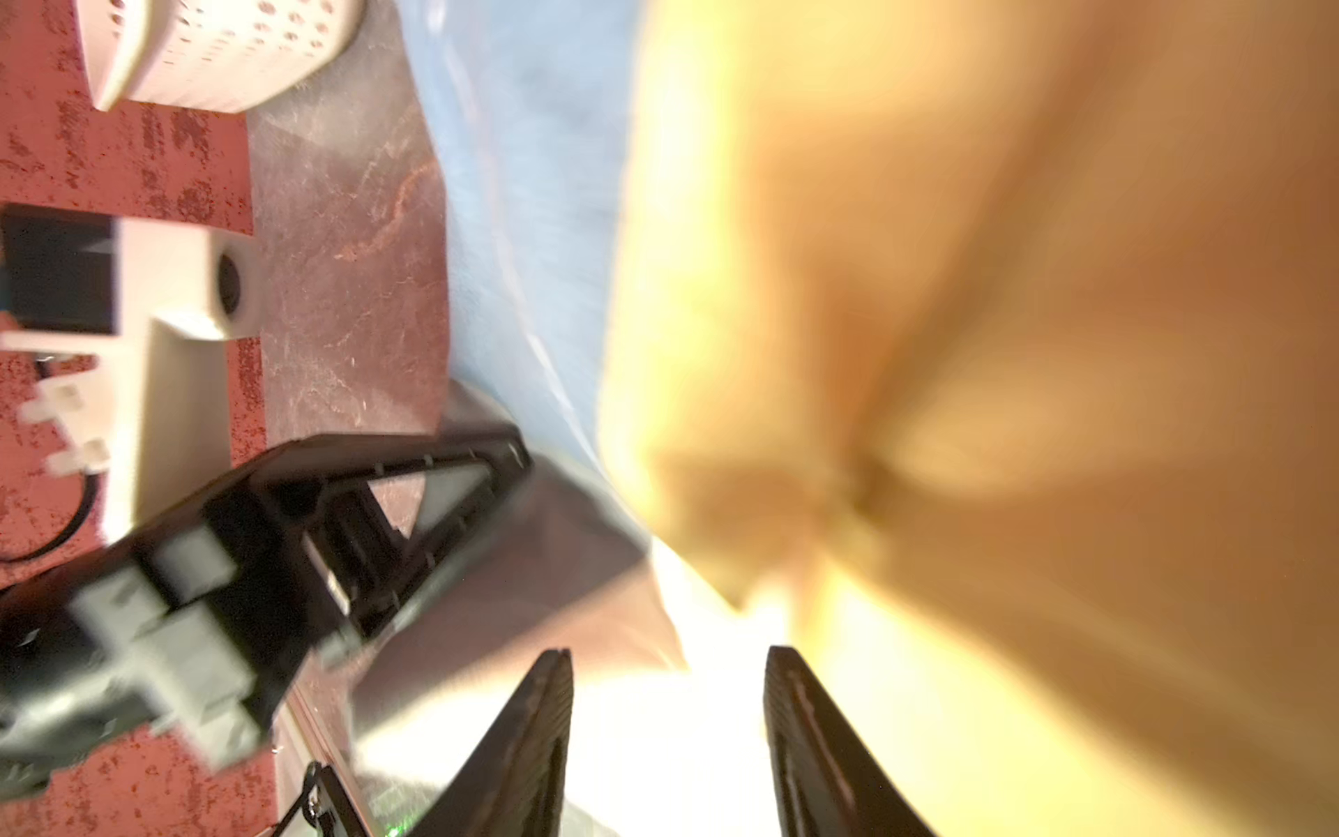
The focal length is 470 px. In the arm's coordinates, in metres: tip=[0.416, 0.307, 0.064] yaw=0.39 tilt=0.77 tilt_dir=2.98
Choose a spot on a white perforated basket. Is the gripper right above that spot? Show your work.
White perforated basket: at (216, 51)
Going straight down, the gripper lands at: (772, 595)
Offset right in the image ~ -0.287 m
Offset up in the image ~ 0.210 m
Image right, in the arm's axes = (cos(yaw), sin(yaw)) = (cos(0.39), sin(0.39)) = (0.925, 0.380)
Image up, in the arm's axes = (-sin(yaw), cos(yaw)) = (-0.380, 0.925)
Move = offset right * image right + offset up * image up = -0.287 * (0.925, 0.380) + 0.210 * (-0.380, 0.925) = (-0.345, 0.085) m
Target = tip + move = (0.416, 0.307) + (-0.345, 0.085) = (0.071, 0.392) m
Distance to move = sqrt((-0.345)**2 + 0.085**2) = 0.355 m
Lined up (within 0.02 m)? 0.355 >= 0.02, so no
